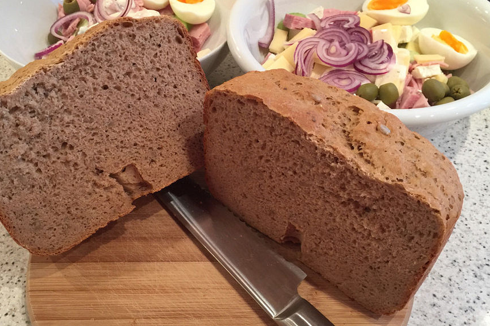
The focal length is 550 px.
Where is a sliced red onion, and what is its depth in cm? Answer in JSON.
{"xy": [270, 24], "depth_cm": 53.0}
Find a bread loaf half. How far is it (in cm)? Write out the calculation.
Position in the image: (332, 181)
Opposite edges: (209, 93), (435, 256)
Apparent size = √((435 - 209)² + (256 - 93)²) = 279 px
Actual size ≈ 18.0 cm
Depth = focal length · actual size / apparent size = 550 · 18.0 / 279 = 35.5 cm
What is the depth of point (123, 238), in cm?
40.6
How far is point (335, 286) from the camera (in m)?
0.38
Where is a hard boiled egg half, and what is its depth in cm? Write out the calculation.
Position in the image: (446, 46)
Opposite edges: (419, 34), (473, 58)
Apparent size = √((473 - 419)² + (58 - 34)²) = 59 px
Actual size ≈ 5.3 cm
Depth = focal length · actual size / apparent size = 550 · 5.3 / 59 = 49.4 cm
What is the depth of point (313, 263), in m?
0.39
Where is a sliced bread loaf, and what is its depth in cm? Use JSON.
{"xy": [85, 132], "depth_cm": 36.9}
